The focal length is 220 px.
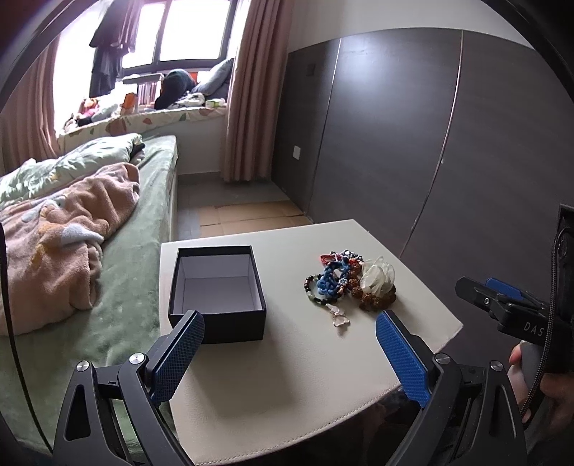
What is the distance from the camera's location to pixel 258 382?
8.15 inches

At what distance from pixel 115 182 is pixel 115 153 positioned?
1.034 feet

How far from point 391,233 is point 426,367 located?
0.870 meters

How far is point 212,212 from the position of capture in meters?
1.373

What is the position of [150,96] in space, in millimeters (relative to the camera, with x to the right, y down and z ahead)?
(-1447, -1597, 1550)

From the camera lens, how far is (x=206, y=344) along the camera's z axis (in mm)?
234

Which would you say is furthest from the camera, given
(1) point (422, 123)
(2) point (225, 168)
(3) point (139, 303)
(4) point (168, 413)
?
(2) point (225, 168)

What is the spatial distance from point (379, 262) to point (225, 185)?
5.416 ft

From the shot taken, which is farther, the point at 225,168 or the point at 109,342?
the point at 225,168

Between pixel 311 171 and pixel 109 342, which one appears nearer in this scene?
pixel 109 342

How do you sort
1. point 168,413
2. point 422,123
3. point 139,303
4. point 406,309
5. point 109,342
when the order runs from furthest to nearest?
point 422,123
point 406,309
point 139,303
point 109,342
point 168,413

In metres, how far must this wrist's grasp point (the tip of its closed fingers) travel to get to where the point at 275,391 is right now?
0.137

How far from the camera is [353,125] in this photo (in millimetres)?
917

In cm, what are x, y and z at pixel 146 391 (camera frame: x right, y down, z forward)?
(-4.6, 4.6, 4.9)

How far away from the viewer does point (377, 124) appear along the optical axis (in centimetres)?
78.5

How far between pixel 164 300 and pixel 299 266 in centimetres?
22.5

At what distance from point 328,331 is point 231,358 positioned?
0.130 metres

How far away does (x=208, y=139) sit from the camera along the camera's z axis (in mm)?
1526

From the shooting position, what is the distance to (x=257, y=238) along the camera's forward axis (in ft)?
1.401

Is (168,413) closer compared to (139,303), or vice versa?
(168,413)

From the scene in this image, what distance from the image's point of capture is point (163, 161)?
809mm

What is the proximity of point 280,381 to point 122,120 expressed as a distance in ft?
6.216

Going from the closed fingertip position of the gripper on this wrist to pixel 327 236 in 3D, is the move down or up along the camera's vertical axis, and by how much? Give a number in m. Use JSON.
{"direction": "up", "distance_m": 0.062}

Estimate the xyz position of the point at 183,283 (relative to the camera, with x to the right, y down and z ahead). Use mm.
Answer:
(-152, 49, 292)

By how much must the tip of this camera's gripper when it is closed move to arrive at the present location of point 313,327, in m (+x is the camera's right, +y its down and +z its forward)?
(0.032, 0.069, 0.150)

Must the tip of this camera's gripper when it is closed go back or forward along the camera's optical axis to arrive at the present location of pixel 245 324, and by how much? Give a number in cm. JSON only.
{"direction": "forward", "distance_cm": 9.5}

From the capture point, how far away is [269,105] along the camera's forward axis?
1.437 meters
